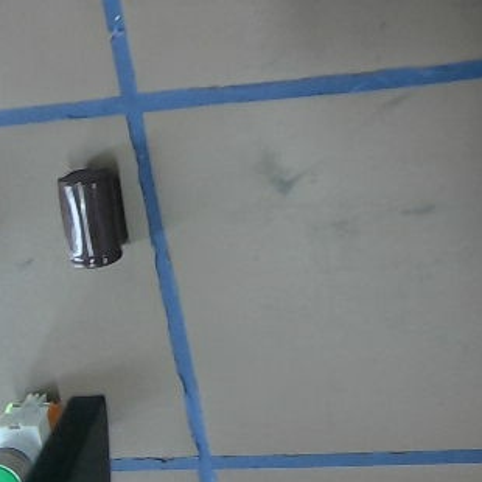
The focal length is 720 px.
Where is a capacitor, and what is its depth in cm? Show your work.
Pixel: (90, 192)
Endpoints: (86, 168), (101, 266)
Span in pixels = sqrt((101 - 86)^2 + (266 - 168)^2) = 99 px
Real span ≈ 5.6 cm
Distance from the camera = focal length * real span / span in pixels = 720 * 5.6 / 99 = 40.7 cm
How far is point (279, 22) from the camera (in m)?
0.379
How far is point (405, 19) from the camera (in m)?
0.369
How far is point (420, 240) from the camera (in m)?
0.401
